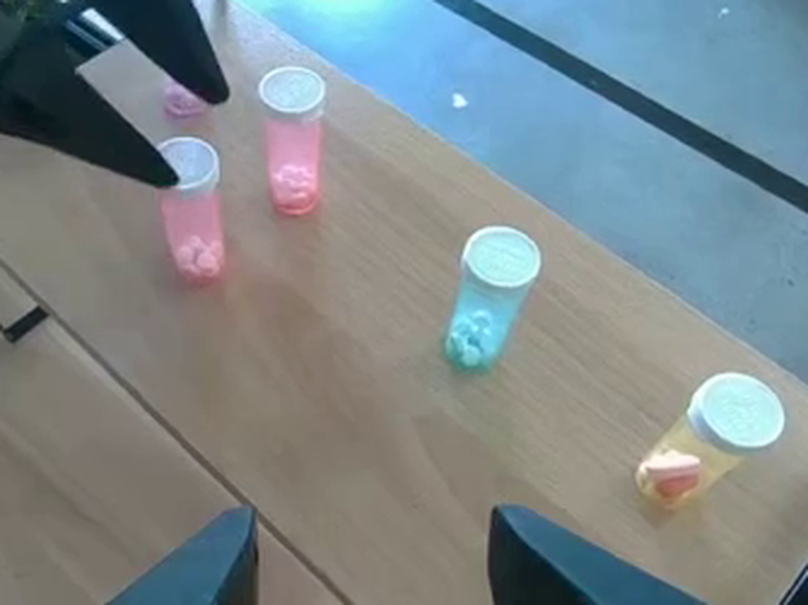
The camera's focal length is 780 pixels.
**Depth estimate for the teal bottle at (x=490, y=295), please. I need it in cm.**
About 27.6 centimetres

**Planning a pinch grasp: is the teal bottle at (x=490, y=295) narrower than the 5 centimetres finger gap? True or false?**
True

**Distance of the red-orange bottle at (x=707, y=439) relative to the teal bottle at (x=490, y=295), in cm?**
About 8.5 centimetres

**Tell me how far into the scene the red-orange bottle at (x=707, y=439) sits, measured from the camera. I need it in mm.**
About 247 millimetres

